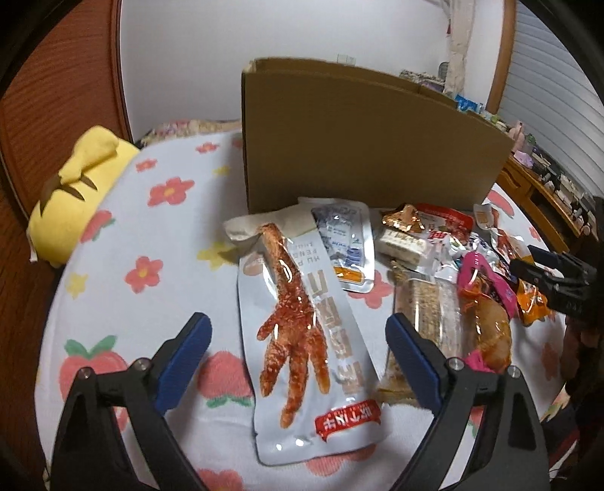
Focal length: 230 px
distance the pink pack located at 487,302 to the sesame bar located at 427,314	2.4 inches
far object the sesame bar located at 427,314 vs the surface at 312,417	the sesame bar located at 427,314
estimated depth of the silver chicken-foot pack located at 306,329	4.9 inches
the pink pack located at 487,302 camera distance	5.1 inches
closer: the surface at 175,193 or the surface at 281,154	the surface at 281,154
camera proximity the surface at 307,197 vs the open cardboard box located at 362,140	the open cardboard box located at 362,140
